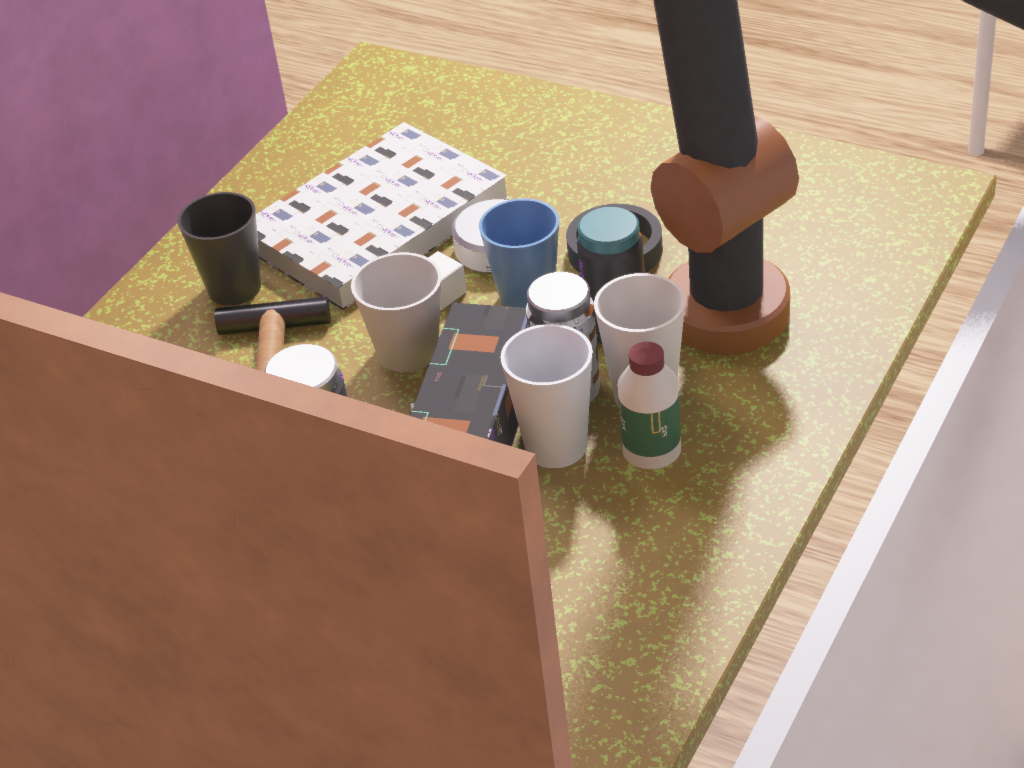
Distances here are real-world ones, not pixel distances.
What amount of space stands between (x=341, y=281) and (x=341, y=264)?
0.03 meters

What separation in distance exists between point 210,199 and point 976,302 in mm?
799

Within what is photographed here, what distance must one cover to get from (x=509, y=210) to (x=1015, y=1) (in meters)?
0.55

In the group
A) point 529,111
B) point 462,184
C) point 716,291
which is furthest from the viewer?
point 529,111

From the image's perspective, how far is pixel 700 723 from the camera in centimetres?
144.2

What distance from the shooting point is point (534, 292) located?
165.1 centimetres

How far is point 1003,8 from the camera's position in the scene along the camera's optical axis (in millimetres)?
1458

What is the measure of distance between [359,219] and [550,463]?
1.308ft

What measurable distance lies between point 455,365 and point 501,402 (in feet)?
0.22

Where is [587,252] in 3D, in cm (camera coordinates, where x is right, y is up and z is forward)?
(6.9, 12.0, 170.4)

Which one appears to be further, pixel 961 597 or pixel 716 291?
pixel 716 291

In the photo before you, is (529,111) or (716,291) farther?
(529,111)

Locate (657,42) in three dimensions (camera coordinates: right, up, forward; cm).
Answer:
(28.9, 67.9, 371.1)

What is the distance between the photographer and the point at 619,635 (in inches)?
59.41

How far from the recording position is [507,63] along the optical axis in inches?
145.87

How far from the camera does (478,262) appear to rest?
186.0 centimetres

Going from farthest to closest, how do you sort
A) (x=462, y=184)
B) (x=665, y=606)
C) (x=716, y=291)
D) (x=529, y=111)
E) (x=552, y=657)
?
(x=529, y=111)
(x=462, y=184)
(x=716, y=291)
(x=665, y=606)
(x=552, y=657)

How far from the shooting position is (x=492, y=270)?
1.80 m

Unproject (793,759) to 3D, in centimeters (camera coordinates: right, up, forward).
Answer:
(17.6, -23.5, 117.0)

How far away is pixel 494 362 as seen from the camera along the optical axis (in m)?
1.67

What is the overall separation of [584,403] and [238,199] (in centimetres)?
45.6

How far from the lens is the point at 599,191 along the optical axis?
1.96 meters

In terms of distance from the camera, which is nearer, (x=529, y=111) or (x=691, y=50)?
(x=691, y=50)
